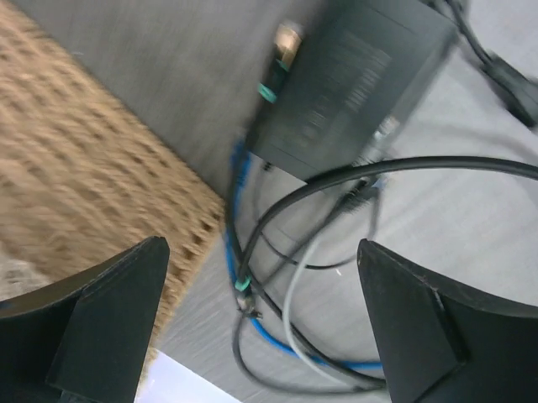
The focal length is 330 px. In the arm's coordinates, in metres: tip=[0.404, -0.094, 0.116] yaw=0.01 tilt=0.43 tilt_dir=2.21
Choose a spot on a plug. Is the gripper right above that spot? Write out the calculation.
Plug: pixel (518, 91)
Going straight down, the gripper lands at: (300, 160)
Offset right in the picture ≈ 0.118 m
Offset up in the picture ≈ 0.055 m
Picture right, in the arm's axes = (cos(yaw), sin(yaw)) = (cos(0.01), sin(0.01)) = (1.000, 0.010)
Picture up, in the arm's axes = (-sin(yaw), cos(yaw)) = (-0.010, 1.000)
Move = offset right · picture right + offset up · picture up = 0.118 · (1.000, 0.010) + 0.055 · (-0.010, 1.000) = (0.117, 0.056) m
Goal = tip + move = (0.404, -0.094) + (0.117, 0.056) = (0.521, -0.038) m
Distance to move = √(0.117² + 0.056²) = 0.130 m
Lined up (within 0.02 m)? 0.130 ≥ 0.02, so no
